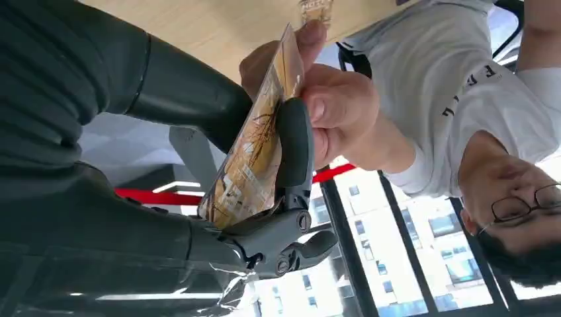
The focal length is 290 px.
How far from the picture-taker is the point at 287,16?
0.453 meters

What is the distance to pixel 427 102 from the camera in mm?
735

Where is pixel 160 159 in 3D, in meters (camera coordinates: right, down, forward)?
(-1.141, -0.015, 2.702)

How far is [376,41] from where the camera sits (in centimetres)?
83.9

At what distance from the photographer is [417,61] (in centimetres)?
76.9

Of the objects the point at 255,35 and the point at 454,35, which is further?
the point at 454,35

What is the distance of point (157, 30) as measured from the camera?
1.311 ft

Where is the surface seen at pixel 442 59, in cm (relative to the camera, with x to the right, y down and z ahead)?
(42.2, -26.7, 74.3)

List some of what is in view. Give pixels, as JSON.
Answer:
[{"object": "yellow-brown patterned card", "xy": [255, 148]}]

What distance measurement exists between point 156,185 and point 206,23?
9.095ft

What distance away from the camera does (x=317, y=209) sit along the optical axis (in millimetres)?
3295

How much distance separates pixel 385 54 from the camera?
2.718 ft

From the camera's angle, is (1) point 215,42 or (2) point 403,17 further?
(2) point 403,17

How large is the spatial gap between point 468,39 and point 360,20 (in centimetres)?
41.8

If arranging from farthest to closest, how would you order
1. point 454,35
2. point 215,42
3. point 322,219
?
point 322,219
point 454,35
point 215,42

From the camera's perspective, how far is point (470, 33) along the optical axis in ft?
2.456

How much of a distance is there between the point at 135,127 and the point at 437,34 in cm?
194.0

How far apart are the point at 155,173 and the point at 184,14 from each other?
9.259ft
